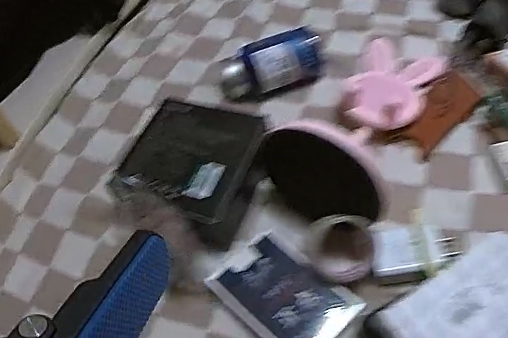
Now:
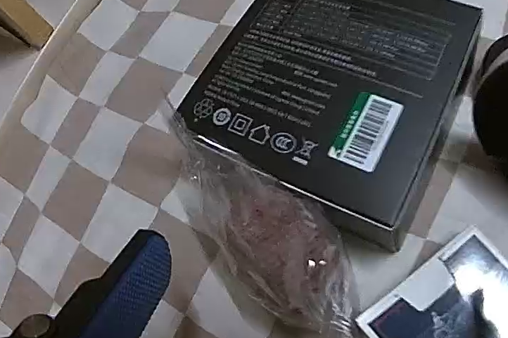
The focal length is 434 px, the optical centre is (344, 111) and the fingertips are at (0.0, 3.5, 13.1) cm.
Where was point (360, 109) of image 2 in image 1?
[200, 170]
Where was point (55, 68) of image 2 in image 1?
[21, 164]
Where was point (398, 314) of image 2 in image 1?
[227, 275]
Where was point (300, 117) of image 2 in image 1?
[172, 176]
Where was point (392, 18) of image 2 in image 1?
[219, 125]
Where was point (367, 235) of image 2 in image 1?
[214, 238]
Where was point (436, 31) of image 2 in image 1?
[240, 130]
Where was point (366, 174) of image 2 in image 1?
[200, 201]
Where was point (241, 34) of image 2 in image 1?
[141, 140]
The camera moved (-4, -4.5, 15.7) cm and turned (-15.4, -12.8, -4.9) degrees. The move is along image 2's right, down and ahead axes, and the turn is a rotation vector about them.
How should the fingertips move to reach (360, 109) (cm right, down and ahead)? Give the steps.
Match in image 1: (200, 170)
Lens distortion: too large to triangulate
Depth ≈ 15.6 cm
Right of the camera = (x − centre x) × depth ÷ focal length = (360 − 344) × 15.6 ÷ 434 = 0.6 cm
Down from the camera = (y − centre y) × depth ÷ focal length = (109 − 111) × 15.6 ÷ 434 = -0.1 cm
Offset = (right, down, depth) − fingertips = (0.6, -0.1, 15.6) − (0.0, 3.5, 13.1) = (0.6, -3.6, 2.5) cm
If I closed now, would that point be between the fingertips? no
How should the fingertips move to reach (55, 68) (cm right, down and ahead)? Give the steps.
Match in image 1: (21, 164)
Lens distortion: too large to triangulate
Depth ≈ 24.9 cm
Right of the camera ≈ -19.9 cm
Down from the camera ≈ -3.0 cm
Offset = (right, down, depth) − fingertips = (-19.9, -3.0, 24.9) − (0.0, 3.5, 13.1) = (-19.9, -6.5, 11.8) cm
If I closed now, would that point be between the fingertips? no
